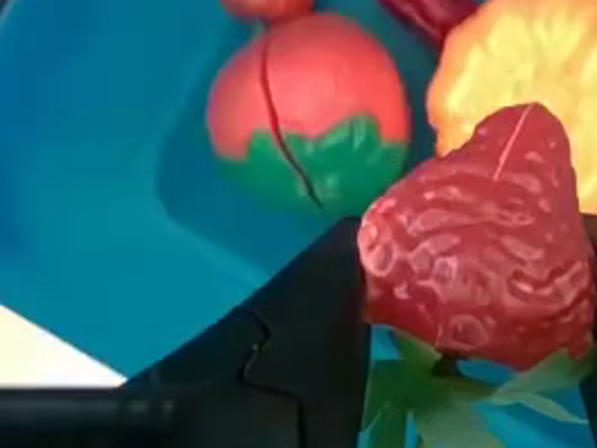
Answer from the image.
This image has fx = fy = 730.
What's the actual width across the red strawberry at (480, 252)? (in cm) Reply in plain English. In reality, the red strawberry at (480, 252) is 2.7 centimetres wide.
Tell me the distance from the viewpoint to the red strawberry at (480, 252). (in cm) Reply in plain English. The distance from the camera to the red strawberry at (480, 252) is 8.3 centimetres.
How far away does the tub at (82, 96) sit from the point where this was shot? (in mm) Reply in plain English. The z-distance from the camera to the tub at (82, 96) is 145 millimetres.
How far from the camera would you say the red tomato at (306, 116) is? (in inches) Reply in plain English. Along the camera's viewing axis, the red tomato at (306, 116) is 5.7 inches out.
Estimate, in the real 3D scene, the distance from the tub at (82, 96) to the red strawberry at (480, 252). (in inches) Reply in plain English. The segment joining the tub at (82, 96) and the red strawberry at (480, 252) has a length of 3.8 inches.
